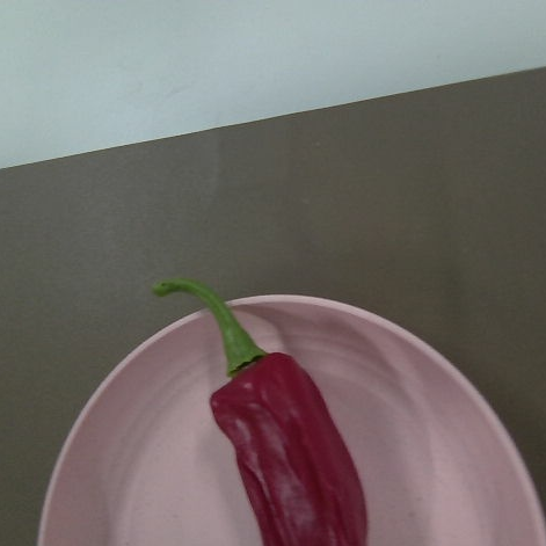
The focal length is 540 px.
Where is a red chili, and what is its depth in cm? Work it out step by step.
Position in the image: (295, 463)
Edge pixels: (226, 434), (320, 395)
Size in the image = sqrt((320 - 226)^2 + (434 - 395)^2) = 102 px
Physical size: about 3.5 cm
Depth = focal length * physical size / size in the image = 540 * 3.5 / 102 = 18.5 cm
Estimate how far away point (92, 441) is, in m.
0.234
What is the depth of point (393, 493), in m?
0.206
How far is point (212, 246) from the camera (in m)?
0.263
